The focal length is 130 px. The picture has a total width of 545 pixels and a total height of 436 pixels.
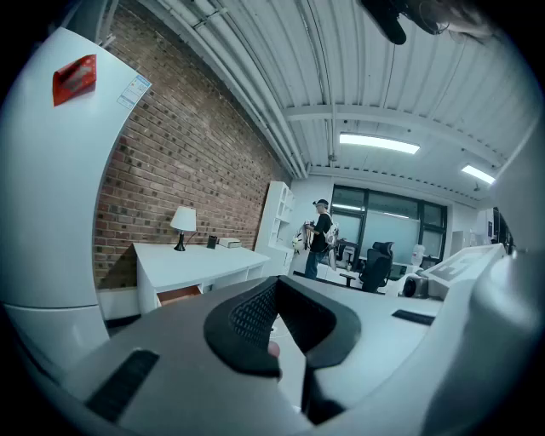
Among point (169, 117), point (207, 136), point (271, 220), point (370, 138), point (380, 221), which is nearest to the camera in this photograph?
point (169, 117)

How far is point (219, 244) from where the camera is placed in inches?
58.40

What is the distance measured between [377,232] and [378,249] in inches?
24.63

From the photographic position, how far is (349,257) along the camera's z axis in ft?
9.702

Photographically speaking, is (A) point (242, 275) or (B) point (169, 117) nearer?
(B) point (169, 117)

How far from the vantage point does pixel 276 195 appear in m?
2.199

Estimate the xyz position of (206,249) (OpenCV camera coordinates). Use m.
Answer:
(-0.653, 0.337, 1.156)

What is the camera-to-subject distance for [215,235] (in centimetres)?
145.6

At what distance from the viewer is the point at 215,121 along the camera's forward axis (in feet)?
3.616

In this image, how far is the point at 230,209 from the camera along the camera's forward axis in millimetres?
1607

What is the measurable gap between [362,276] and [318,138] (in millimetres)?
2899

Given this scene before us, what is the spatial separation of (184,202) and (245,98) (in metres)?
1.317

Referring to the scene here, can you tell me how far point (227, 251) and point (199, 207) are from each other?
1.790 feet

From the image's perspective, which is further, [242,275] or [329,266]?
[329,266]

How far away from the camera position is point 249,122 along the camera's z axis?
5.084 feet

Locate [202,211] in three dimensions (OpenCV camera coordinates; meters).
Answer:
(-0.736, -0.040, 1.237)

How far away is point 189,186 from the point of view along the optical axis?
105.5 cm

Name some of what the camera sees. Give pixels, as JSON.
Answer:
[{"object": "red sticker", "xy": [75, 78]}, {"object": "white cabinet", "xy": [48, 213]}]
